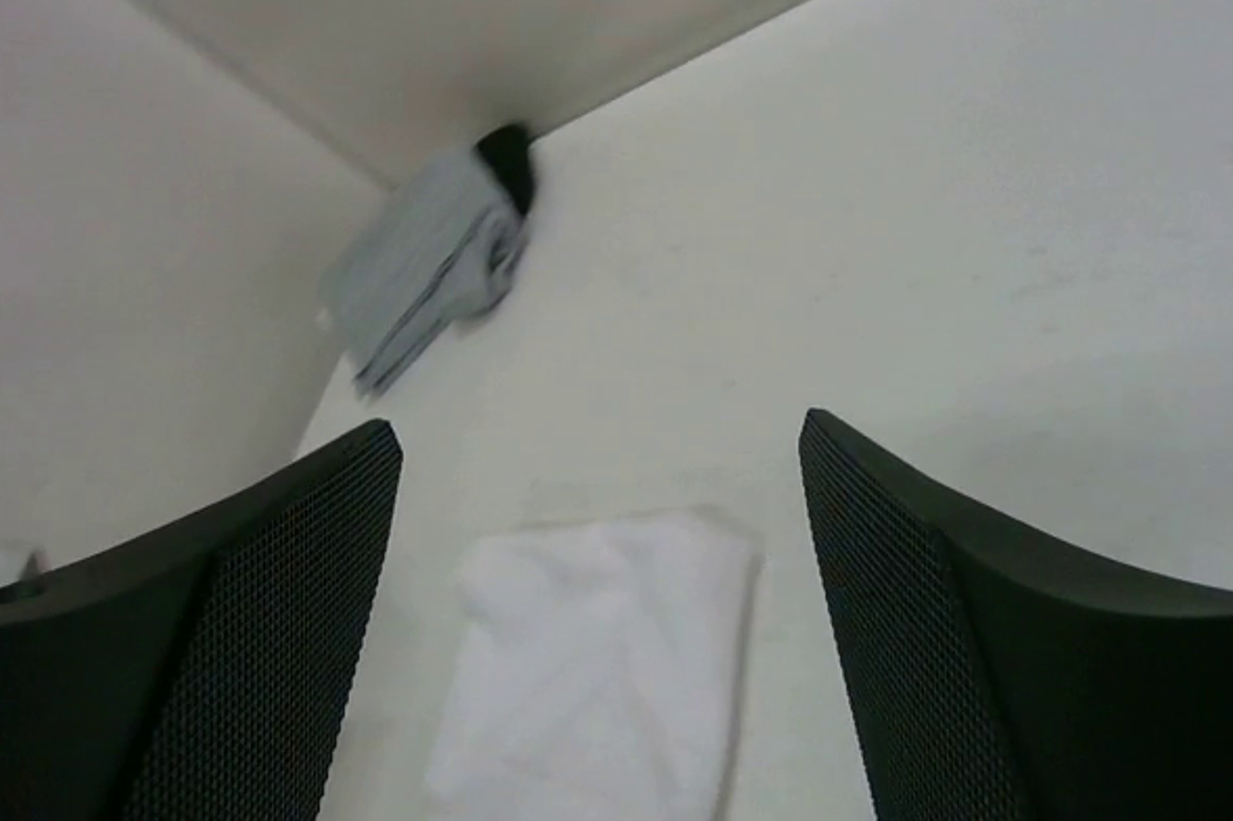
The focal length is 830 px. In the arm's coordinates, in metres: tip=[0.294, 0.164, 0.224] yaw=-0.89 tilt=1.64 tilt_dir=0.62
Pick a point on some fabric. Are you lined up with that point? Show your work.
Fabric: at (590, 711)
Where the gripper would land if lowered straight down: (1046, 732)
Offset right in the image ≈ -0.196 m
Offset up in the image ≈ 0.055 m
Image right, in the arm's axes = (cos(yaw), sin(yaw)) = (cos(-0.89), sin(-0.89)) = (0.629, -0.777)
Image up, in the arm's axes = (-sin(yaw), cos(yaw)) = (0.777, 0.629)
Move = offset right * image right + offset up * image up = -0.196 * (0.629, -0.777) + 0.055 * (0.777, 0.629) = (-0.081, 0.187) m
Target = tip + move = (0.294, 0.164) + (-0.081, 0.187) = (0.213, 0.351) m
Length of the move = sqrt((-0.081)^2 + 0.187^2) = 0.204 m
Lined up (within 0.02 m)? 0.204 >= 0.02, so no
